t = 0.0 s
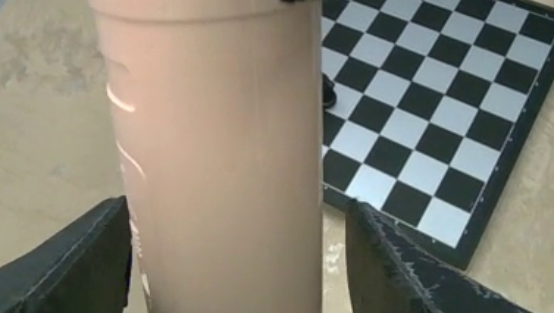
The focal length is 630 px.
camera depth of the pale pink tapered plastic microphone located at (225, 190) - 9.3 cm
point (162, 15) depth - 7.8 cm
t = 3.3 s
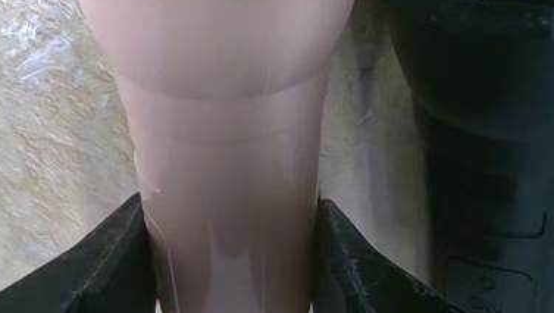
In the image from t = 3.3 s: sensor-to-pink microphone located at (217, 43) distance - 9.0 cm
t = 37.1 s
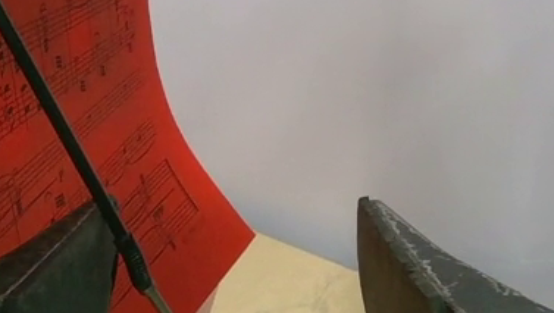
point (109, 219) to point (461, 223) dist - 62.4 cm
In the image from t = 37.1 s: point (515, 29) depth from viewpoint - 55.7 cm
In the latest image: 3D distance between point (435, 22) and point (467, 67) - 5.3 cm
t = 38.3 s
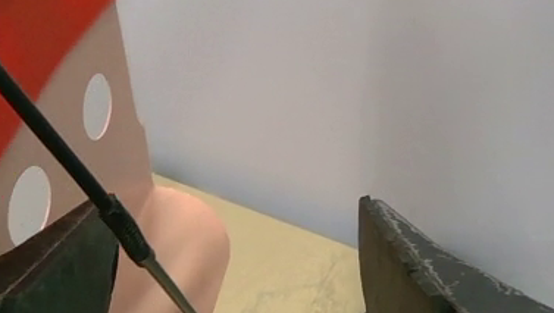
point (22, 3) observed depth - 13.9 cm
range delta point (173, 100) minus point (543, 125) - 21.6 cm
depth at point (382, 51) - 62.8 cm
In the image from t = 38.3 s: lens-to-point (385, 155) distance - 70.6 cm
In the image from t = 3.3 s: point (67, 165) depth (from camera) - 14.7 cm
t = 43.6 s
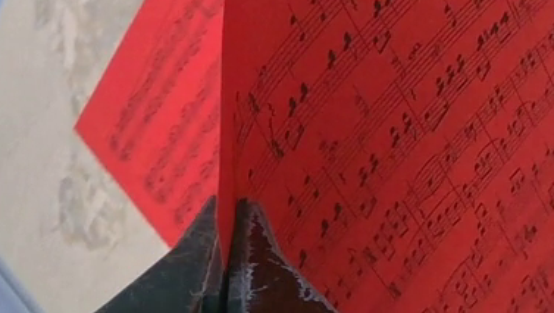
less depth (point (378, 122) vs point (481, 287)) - point (378, 122)
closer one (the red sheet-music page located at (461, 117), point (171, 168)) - the red sheet-music page located at (461, 117)
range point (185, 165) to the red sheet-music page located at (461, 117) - 29.7 cm
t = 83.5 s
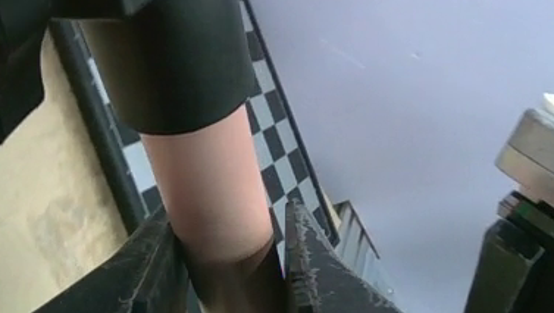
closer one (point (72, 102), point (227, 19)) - point (227, 19)
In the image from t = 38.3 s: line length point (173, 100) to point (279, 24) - 21.4 cm
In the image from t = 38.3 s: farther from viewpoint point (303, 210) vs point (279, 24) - point (303, 210)
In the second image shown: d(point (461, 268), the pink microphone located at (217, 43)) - 6.7 cm
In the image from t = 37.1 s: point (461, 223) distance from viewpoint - 71.0 cm
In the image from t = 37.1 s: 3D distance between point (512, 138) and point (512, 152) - 1.6 cm
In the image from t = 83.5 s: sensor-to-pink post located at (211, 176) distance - 11.1 cm
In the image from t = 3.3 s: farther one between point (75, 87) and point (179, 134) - point (75, 87)
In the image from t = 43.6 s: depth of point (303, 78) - 15.3 cm
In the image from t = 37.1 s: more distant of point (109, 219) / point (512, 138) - point (512, 138)
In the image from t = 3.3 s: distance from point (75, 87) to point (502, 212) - 9.0 cm
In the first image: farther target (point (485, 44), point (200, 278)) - point (485, 44)
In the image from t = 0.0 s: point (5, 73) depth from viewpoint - 72.8 cm
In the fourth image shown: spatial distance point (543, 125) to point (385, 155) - 17.2 cm
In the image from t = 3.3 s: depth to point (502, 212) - 11.0 cm
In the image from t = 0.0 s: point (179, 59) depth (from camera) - 8.1 cm
